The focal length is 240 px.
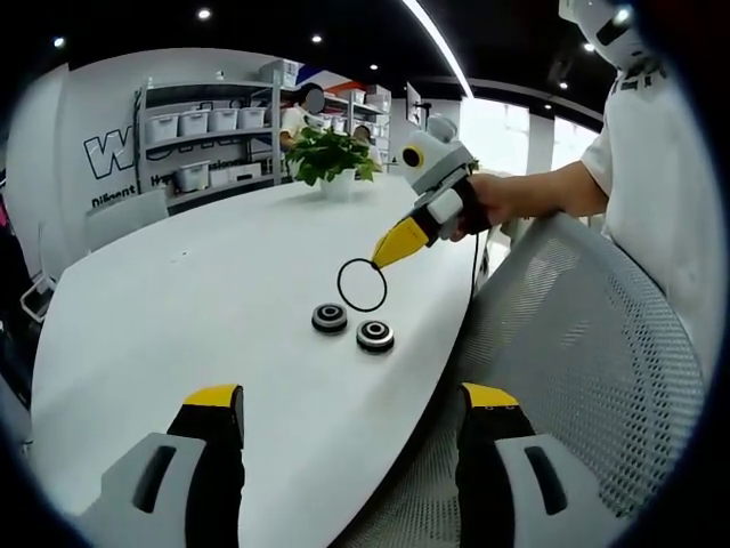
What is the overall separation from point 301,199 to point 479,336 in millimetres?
876

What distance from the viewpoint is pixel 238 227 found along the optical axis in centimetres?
63.4

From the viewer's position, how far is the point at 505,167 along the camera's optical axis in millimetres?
4251

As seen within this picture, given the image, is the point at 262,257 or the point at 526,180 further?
the point at 262,257

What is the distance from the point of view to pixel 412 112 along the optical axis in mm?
1743

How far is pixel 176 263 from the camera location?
0.431 meters

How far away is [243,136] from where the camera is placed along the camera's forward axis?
2.140m

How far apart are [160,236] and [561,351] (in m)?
0.966

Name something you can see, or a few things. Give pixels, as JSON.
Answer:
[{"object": "mesh chair", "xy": [569, 341]}]

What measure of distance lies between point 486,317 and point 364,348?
17.2 centimetres

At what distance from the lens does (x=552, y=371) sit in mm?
126

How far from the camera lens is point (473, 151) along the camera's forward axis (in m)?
4.468

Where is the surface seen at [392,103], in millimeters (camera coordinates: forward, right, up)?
(4729, 787, 4238)

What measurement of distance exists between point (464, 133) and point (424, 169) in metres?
5.715

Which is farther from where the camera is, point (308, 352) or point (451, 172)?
point (308, 352)

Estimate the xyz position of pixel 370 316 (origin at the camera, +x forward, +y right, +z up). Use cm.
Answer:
(31.4, 1.2, -5.1)

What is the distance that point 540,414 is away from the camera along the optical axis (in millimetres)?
110

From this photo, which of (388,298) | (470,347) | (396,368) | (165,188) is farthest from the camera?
(165,188)
